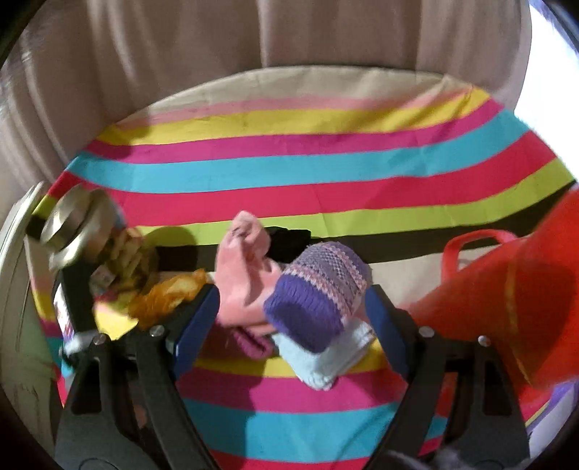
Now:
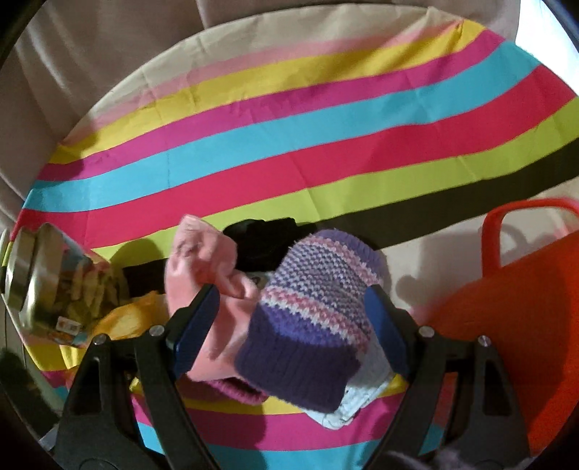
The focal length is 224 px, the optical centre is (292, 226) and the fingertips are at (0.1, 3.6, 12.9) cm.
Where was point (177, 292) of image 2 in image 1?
[227, 259]
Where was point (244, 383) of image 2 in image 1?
[255, 339]
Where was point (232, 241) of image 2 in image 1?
[268, 236]
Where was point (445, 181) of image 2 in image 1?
[428, 223]
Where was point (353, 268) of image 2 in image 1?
[347, 267]
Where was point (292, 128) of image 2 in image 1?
[318, 164]
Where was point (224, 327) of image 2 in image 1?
[255, 288]
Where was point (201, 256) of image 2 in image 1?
[247, 240]
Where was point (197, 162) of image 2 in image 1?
[237, 176]
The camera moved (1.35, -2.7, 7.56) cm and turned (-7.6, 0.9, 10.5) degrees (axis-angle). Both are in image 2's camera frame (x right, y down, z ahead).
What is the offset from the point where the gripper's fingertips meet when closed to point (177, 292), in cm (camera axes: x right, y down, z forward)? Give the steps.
Match in image 1: (227, 259)
Lens distortion: too large to triangulate
Estimated depth ≈ 11.9 cm
Right of the camera ≈ -7.0 cm
Down from the camera ≈ 4.0 cm
From the fingertips = (right, down, depth) − fingertips = (-7.0, 4.0, 11.9) − (0.1, 3.6, 12.9) = (-7.1, 0.4, -1.0) cm
Would closing now pinch that exact spot? no
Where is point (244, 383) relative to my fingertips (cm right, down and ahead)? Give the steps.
Match in image 1: (255, 339)
Lens distortion: too large to triangulate
Estimated depth ≈ 12.8 cm
Right of the camera ≈ -3.4 cm
Down from the camera ≈ 11.2 cm
From the fingertips = (right, down, depth) − fingertips = (-3.4, 11.2, 12.8) − (0.1, 3.6, 12.9) = (-3.5, 7.6, -0.1) cm
Would closing now pinch that exact spot? no
